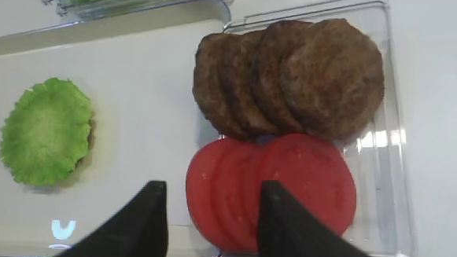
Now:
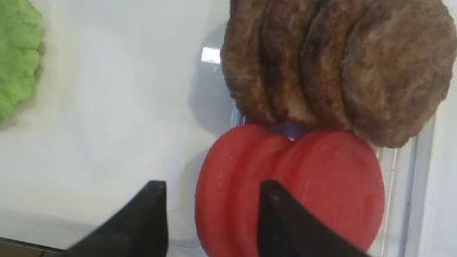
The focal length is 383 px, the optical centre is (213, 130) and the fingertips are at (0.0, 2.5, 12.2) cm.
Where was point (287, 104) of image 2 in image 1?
[247, 118]
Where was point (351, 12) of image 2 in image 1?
[278, 46]
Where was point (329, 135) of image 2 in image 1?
[286, 136]
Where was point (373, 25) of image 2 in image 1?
[293, 51]
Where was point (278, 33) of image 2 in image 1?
[228, 69]
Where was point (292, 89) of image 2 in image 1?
[249, 106]
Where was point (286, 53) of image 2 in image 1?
[236, 82]
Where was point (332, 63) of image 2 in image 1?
[271, 83]
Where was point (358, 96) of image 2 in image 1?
[295, 101]
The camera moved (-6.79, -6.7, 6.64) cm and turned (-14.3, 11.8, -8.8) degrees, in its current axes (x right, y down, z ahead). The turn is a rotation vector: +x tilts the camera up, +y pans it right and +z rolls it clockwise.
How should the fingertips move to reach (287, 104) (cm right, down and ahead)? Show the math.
Match in image 1: (247, 118)
Lens distortion: small
Corrected for the turn = (247, 118) rotated by (14.3, -11.8, 8.8) degrees = (177, 19)
Shift in x = 177 - 287 = -110 px
Pixels from centre = 177 - 213 = -36 px
Depth = (focal length * move right - pixels from centre * move ahead) / shift = (383 * (-6.79) - (-36) * 6.64) / (-110) = (-2600.57 - (-239.04)) / (-110) = -2361.53 / (-110) = 21.5 cm
Right of the camera = (x - centre x) * depth / focal length = (287 - 213) * 21.5 / 383 = 4.2 cm
Down from the camera = (y - centre y) * depth / focal length = (104 - 130) * 21.5 / 383 = -1.5 cm
From the fingertips = (right, down, depth) - fingertips = (4.2, -1.5, 21.5) - (0.0, 2.5, 12.2) = (4.2, -4.0, 9.3) cm
Would closing now pinch that exact spot? no
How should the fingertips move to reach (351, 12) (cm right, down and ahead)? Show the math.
Match in image 1: (278, 46)
Lens distortion: small
Corrected for the turn = (278, 46) rotated by (14.3, -11.8, 8.8) degrees = (221, -54)
Shift in x = 221 - 351 = -130 px
Pixels from centre = 221 - 213 = 8 px
Depth = (focal length * move right - pixels from centre * move ahead) / shift = (383 * (-6.79) - 8 * 6.64) / (-130) = (-2600.57 - 53.12) / (-130) = -2653.69 / (-130) = 20.4 cm
Right of the camera: about 7.2 cm
Down from the camera: about -6.2 cm
From the fingertips = (right, down, depth) - fingertips = (7.2, -6.2, 20.4) - (0.0, 2.5, 12.2) = (7.2, -8.7, 8.2) cm
Would closing now pinch that exact spot? no
